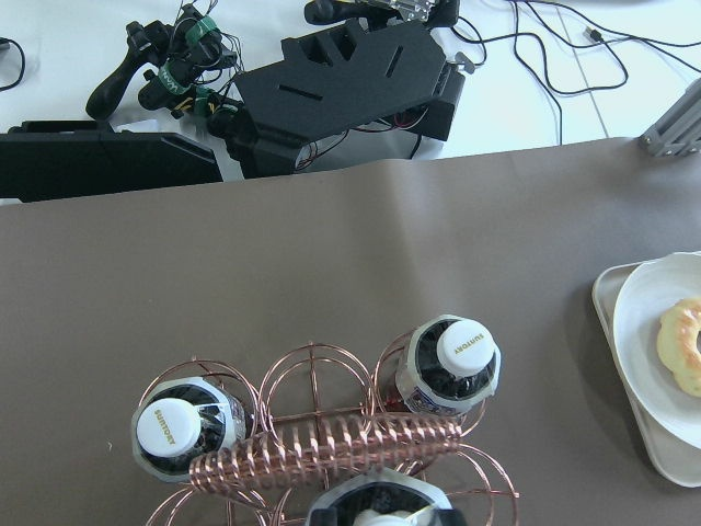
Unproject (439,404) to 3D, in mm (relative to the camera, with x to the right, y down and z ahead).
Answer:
(54, 85, 313)

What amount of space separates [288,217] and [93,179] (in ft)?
0.740

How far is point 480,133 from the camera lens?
0.721 meters

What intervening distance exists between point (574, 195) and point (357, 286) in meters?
0.269

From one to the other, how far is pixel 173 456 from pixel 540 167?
0.494 meters

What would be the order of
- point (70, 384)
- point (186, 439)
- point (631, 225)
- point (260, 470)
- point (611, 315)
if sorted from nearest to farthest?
point (260, 470) → point (186, 439) → point (70, 384) → point (611, 315) → point (631, 225)

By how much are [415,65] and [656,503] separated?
51.5 centimetres

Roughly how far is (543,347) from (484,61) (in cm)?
47.2

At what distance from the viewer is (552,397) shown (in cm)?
49.2

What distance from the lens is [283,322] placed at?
0.503 metres

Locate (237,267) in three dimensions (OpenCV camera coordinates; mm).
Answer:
(-116, 2, 521)

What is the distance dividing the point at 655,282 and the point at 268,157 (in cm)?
42.7

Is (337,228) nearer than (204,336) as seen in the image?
No

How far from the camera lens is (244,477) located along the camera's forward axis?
0.771ft

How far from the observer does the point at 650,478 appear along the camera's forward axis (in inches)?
18.51

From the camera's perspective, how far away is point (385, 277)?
1.726ft

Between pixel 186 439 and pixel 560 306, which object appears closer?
pixel 186 439

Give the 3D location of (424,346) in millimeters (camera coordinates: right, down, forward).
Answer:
(46, 51, 320)

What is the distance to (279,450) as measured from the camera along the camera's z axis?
23.2 cm

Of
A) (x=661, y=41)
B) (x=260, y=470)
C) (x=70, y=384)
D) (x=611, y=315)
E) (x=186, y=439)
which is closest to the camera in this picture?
(x=260, y=470)

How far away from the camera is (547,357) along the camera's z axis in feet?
1.657

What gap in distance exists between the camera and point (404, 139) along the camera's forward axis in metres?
0.709

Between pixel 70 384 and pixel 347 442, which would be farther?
pixel 70 384
